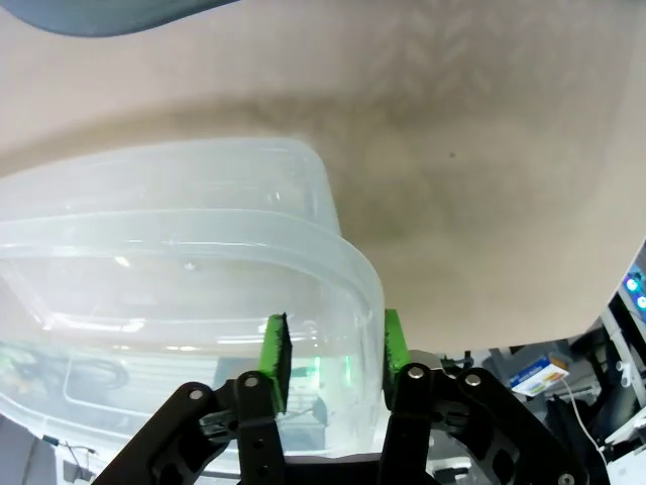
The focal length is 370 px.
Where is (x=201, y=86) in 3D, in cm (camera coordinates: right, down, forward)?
(-5.5, -7.4, 14.9)

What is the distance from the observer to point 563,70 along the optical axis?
13.6cm

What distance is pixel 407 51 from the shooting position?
0.14 metres

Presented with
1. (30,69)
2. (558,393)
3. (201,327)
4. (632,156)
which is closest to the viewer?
(30,69)

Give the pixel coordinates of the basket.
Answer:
(182,201)

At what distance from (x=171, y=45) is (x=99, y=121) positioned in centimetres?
5.8

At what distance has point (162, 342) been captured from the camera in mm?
274

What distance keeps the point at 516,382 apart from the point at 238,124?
1442 millimetres

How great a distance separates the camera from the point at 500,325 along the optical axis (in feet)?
0.87

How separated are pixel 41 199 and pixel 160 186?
93mm

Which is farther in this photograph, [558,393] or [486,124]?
[558,393]

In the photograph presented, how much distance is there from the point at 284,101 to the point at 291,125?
12 millimetres

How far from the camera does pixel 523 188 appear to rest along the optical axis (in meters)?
0.18

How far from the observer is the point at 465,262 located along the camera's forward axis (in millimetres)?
220

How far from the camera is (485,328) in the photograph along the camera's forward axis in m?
0.27

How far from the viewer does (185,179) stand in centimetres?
18.1

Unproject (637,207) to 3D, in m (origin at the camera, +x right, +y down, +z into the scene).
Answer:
(0.218, -0.029, 0.186)

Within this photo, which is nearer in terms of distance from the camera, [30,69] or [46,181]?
[30,69]
